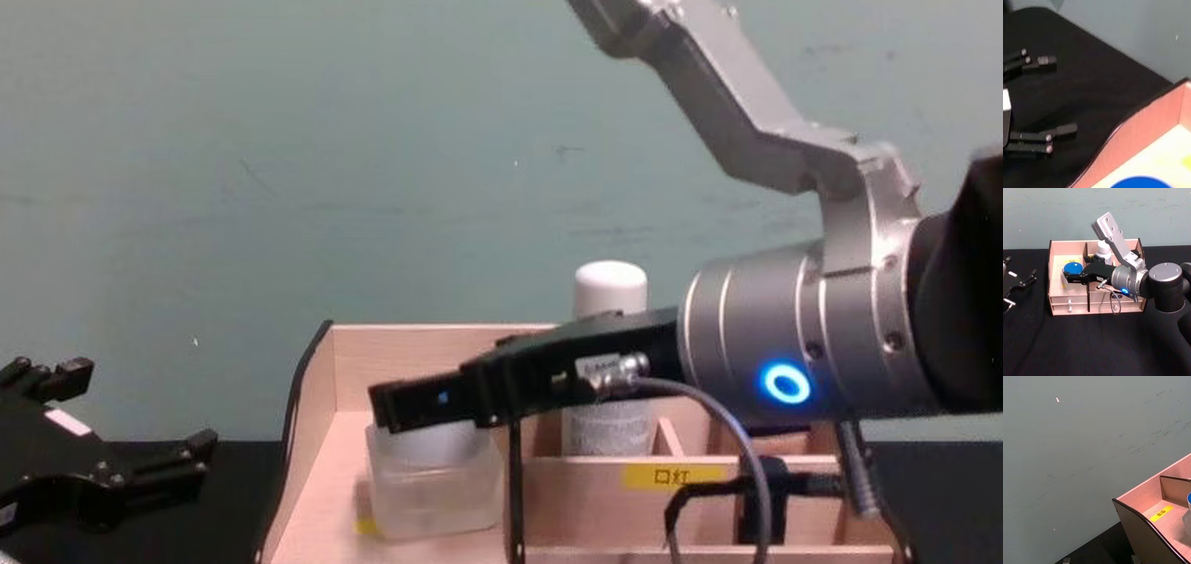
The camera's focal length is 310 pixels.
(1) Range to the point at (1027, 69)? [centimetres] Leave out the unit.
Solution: 31.0
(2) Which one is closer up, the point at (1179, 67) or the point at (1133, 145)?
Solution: point at (1133, 145)
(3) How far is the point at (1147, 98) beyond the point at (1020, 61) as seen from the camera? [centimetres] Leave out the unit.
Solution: 17.4
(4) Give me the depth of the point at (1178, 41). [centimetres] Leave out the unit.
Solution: 47.3
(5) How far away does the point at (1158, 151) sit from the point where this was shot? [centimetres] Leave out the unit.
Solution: 29.1
